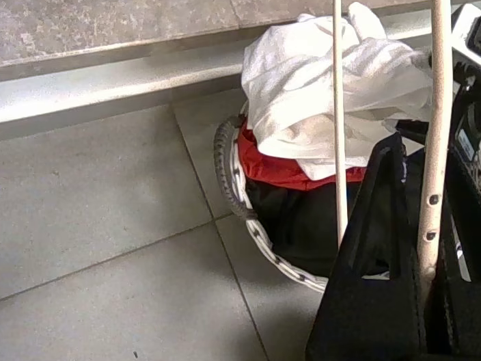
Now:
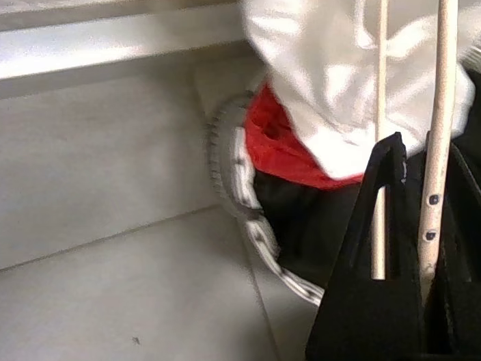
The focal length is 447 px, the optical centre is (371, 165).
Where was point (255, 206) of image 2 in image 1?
[250, 207]
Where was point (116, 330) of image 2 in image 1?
[116, 347]
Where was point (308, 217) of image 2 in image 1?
[295, 214]
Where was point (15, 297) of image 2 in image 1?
[18, 323]
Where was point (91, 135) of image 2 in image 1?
[83, 169]
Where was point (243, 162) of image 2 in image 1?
[238, 172]
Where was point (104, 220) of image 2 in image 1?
[99, 245]
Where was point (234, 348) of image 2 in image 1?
[226, 355]
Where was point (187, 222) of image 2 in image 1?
[176, 242]
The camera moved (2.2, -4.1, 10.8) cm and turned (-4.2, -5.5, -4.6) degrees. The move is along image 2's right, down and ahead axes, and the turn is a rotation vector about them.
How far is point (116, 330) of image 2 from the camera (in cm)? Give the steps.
Same point in image 1: (116, 347)
Lens distortion: small
Without the rotation = (116, 347) rotated by (4.2, 5.5, 4.6) degrees = (164, 285)
Parallax in x = 164 - 116 = 48 px
Pixels from centre = 164 - 371 = -207 px
Depth = (focal length * move right - pixels from centre * move ahead) / parallax = (447 * 2.2 - (-207) * 10.8) / 48 = (983.4 - (-2235.6)) / 48 = 3219 / 48 = 67.1 cm
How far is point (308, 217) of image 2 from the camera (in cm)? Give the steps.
Same point in image 1: (295, 214)
Lens distortion: small
Without the rotation = (295, 214) rotated by (4.2, 5.5, 4.6) degrees = (337, 176)
Parallax in y = 176 - 217 = -41 px
Pixels from centre = 176 - 165 = 11 px
Depth = (focal length * move down - pixels from centre * move ahead) / parallax = (447 * (-4.1) - 11 * 10.8) / (-41) = (-1832.7 - 118.8) / (-41) = -1951.5 / (-41) = 47.6 cm
